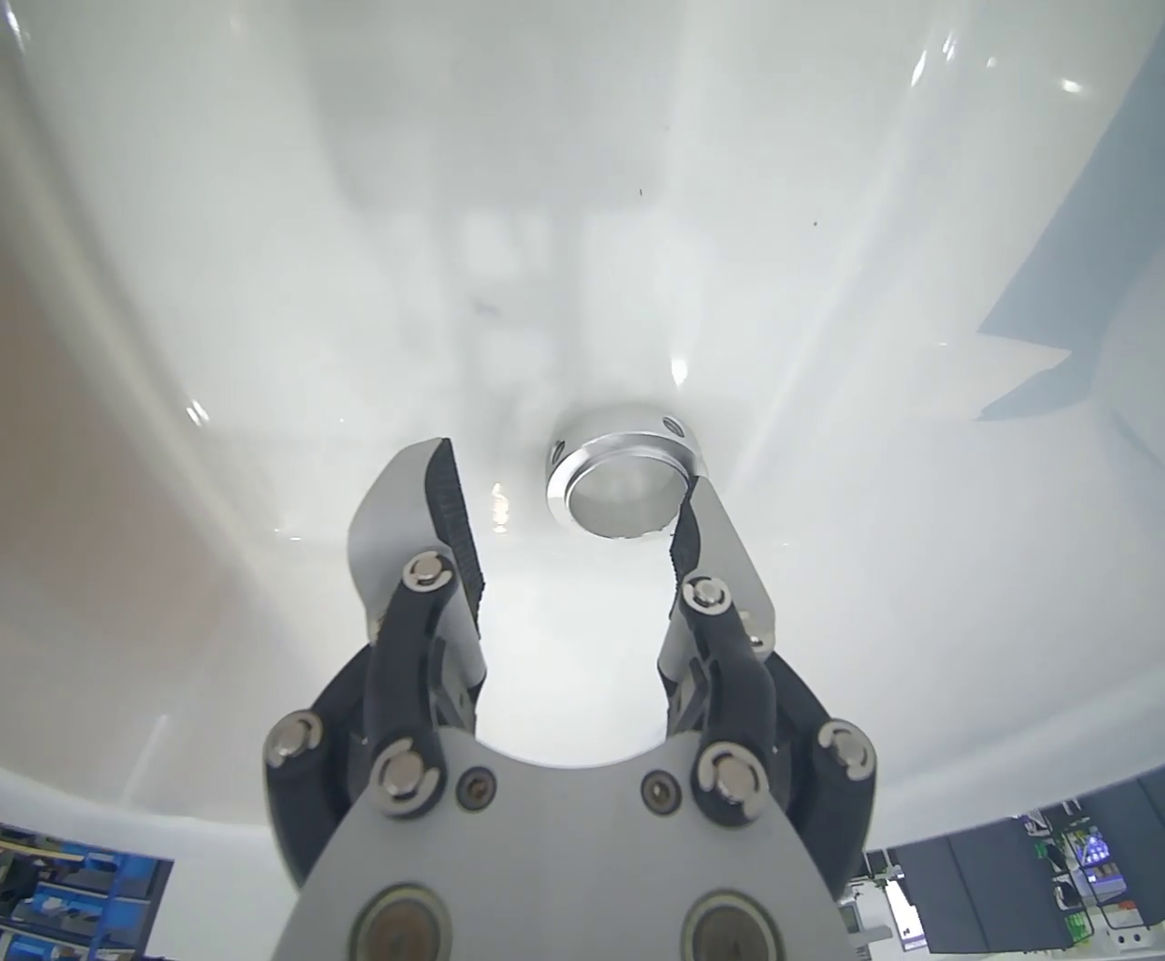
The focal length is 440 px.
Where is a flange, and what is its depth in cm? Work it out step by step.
Location: (621, 469)
Opposite edges: (546, 471), (704, 471)
Size in pixels = 704 − 546 = 158 px
Physical size ≈ 4.6 cm
Distance from the camera = focal length × physical size ÷ size in pixels = 440 × 4.6 ÷ 158 = 12.8 cm
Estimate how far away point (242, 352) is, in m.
0.11
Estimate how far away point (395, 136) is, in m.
0.08
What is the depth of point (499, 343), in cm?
11.1
